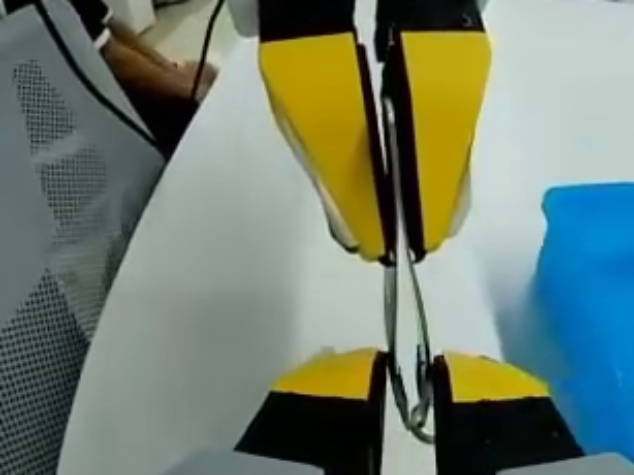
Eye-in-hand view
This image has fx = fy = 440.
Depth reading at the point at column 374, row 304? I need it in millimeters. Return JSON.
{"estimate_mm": 223}
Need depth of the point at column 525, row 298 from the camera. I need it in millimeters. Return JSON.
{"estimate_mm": 211}
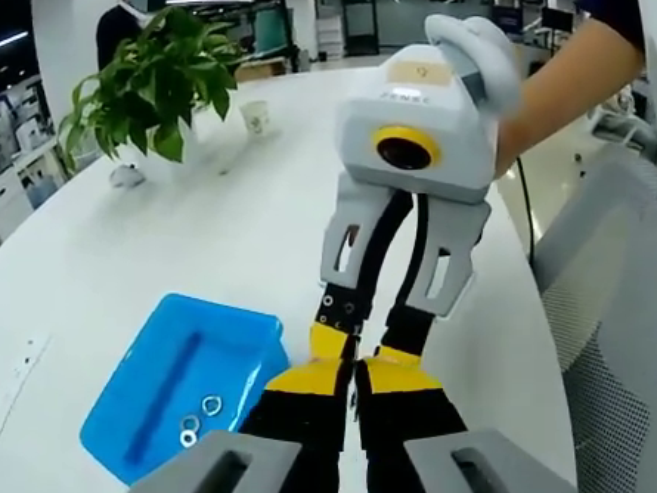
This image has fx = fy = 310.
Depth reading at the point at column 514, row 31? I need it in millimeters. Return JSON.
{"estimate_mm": 3884}
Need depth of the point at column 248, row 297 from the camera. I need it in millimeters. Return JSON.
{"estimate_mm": 323}
